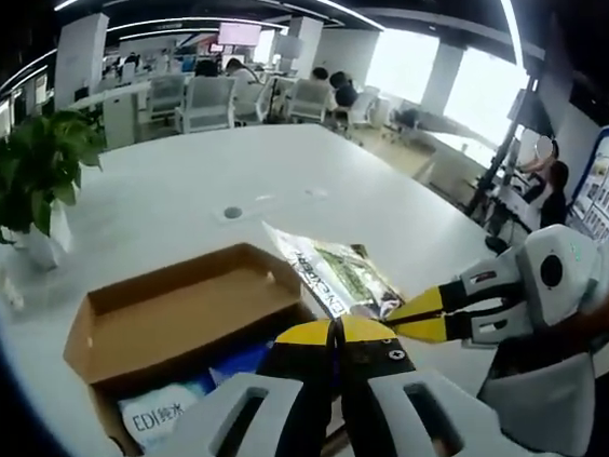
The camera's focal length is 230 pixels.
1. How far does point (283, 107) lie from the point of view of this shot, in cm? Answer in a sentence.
Looking through the camera, point (283, 107) is about 312.6 cm away.
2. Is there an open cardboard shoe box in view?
Yes.
